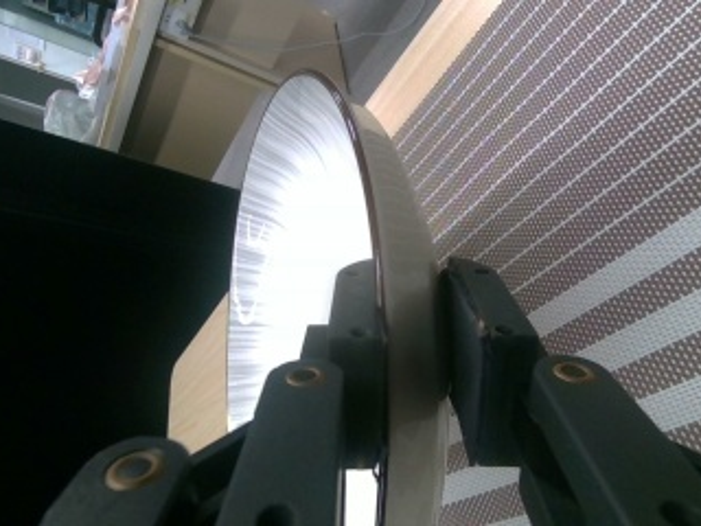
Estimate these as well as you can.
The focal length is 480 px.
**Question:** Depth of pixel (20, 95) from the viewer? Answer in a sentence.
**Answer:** Pixel (20, 95) is at a depth of 473.9 centimetres.

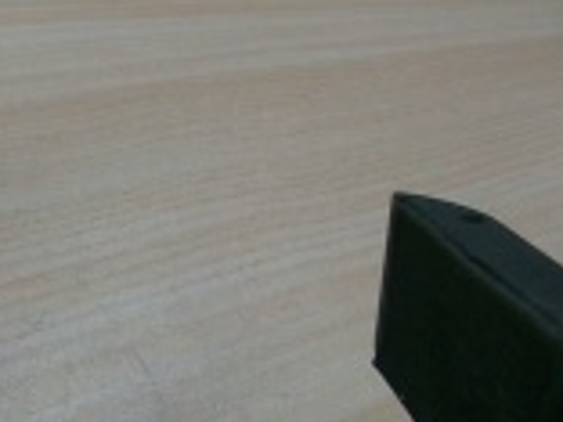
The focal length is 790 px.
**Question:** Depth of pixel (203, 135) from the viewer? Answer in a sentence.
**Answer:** Pixel (203, 135) is at a depth of 17.3 centimetres.

